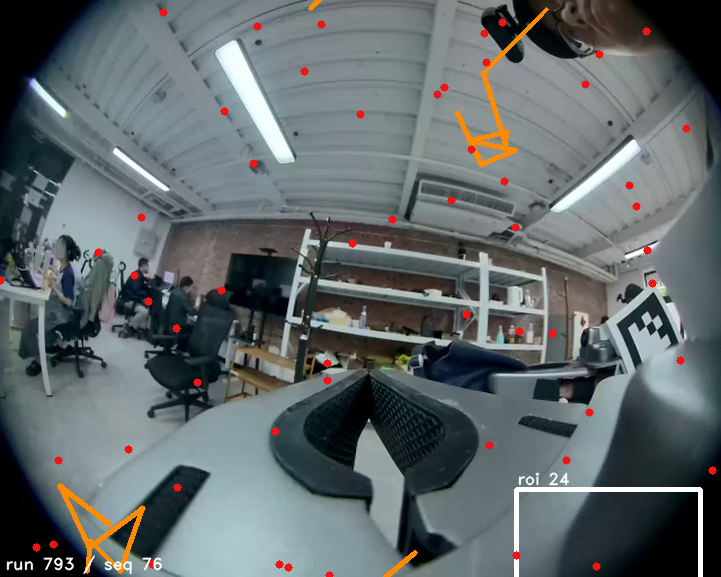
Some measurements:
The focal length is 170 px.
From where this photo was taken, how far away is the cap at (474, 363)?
0.6 feet

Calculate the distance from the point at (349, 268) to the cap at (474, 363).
7.3 feet

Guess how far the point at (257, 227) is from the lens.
8.5 feet

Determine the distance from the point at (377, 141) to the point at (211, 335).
8.0 feet

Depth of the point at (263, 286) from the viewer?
6.2 feet

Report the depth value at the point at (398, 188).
6.9 feet

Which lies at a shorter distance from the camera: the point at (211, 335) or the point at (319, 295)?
The point at (211, 335)

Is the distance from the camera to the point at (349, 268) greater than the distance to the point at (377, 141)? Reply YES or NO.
YES

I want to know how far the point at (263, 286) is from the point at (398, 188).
7.1 feet

